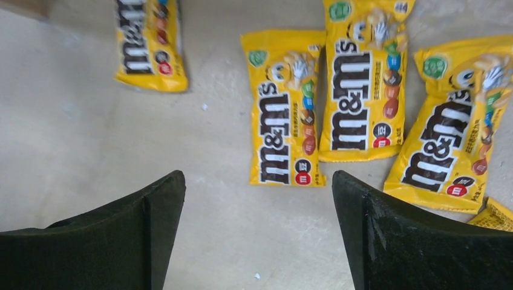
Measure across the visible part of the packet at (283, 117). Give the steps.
Real span ≈ 12.0 cm
Endpoints: (283, 30), (284, 185)
Span in pixels = √((284 - 283)² + (185 - 30)²) = 155 px
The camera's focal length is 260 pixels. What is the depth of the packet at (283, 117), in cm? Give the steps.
Distance = focal length · real span / span in pixels = 260 · 12.0 / 155 = 20.1 cm
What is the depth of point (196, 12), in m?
0.226
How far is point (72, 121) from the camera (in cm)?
26.9
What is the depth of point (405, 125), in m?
0.201
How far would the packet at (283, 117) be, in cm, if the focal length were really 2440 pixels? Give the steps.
Distance = focal length · real span / span in pixels = 2440 · 12.0 / 155 = 188.9 cm
